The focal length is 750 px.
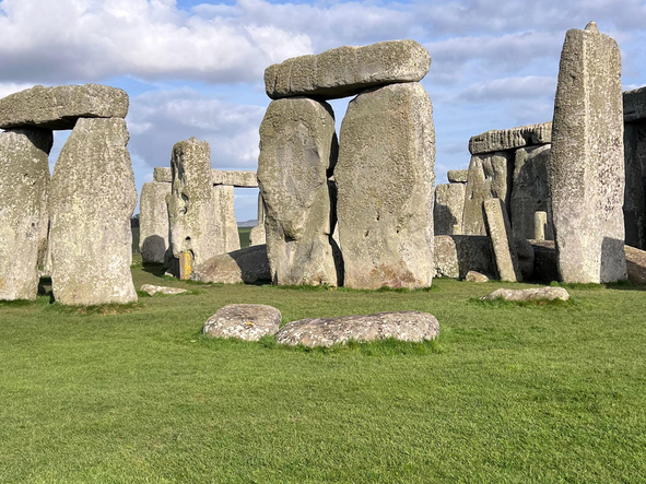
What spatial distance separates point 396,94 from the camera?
40.4 feet

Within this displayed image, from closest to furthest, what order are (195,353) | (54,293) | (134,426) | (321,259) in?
(134,426) → (195,353) → (54,293) → (321,259)

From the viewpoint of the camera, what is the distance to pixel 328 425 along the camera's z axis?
4588 millimetres

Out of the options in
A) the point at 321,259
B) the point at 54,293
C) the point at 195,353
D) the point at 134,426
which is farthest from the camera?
the point at 321,259

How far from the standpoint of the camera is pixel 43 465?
13.6ft

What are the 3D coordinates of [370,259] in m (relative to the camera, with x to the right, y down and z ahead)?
(0.80, 0.30, 12.77)

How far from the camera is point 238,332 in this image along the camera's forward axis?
740 cm

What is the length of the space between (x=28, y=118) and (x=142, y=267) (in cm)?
1064

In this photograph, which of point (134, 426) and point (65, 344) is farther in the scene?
point (65, 344)

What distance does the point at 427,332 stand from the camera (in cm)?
686

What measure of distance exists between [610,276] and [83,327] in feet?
27.5

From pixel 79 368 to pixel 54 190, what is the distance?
14.4 feet

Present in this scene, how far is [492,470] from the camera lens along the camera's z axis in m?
3.75

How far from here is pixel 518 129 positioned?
2201cm

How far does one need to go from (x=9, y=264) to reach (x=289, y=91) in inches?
222

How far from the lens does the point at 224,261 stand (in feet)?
50.8

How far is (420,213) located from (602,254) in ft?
10.2

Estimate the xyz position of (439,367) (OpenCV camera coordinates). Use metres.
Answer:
(0.94, 1.01, 6.02)

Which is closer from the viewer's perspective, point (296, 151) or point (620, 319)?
point (620, 319)

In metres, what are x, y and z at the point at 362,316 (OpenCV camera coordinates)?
(0.37, 0.70, 7.04)

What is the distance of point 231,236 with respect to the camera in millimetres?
23216

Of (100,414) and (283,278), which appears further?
(283,278)

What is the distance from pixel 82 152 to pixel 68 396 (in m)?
5.26
